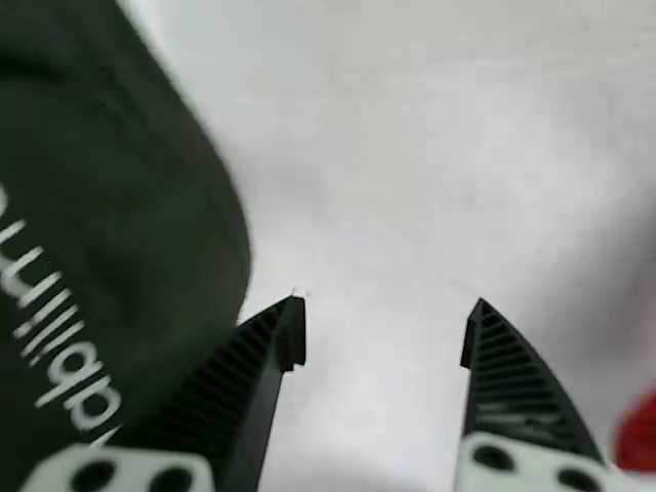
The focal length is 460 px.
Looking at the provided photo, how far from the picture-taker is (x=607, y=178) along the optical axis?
0.560 ft

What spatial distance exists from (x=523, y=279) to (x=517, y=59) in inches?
3.20

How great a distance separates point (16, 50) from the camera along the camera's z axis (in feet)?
0.411

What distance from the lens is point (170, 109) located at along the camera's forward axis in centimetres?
15.8

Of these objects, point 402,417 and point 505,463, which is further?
point 402,417

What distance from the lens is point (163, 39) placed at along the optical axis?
0.164 m

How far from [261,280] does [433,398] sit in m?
0.089

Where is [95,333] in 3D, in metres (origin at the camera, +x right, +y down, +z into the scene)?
(-0.067, 0.028, 0.142)

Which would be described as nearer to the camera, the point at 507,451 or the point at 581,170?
the point at 507,451

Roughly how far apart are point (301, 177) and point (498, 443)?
120mm

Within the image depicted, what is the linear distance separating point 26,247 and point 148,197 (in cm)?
3.8

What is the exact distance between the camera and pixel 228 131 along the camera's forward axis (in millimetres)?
173

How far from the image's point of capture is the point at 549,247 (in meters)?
0.179

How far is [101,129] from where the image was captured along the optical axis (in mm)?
142

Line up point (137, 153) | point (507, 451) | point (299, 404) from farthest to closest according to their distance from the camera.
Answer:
point (299, 404), point (137, 153), point (507, 451)

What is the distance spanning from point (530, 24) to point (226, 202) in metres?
0.120

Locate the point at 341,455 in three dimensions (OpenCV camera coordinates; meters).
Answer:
(0.011, 0.097, 0.212)

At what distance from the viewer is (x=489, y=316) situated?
11.8cm

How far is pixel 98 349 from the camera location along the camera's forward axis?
14.3 centimetres

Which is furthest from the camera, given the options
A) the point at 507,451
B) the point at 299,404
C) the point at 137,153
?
the point at 299,404

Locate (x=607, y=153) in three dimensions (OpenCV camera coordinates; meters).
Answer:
(0.104, -0.031, 0.168)

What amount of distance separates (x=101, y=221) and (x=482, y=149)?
130mm
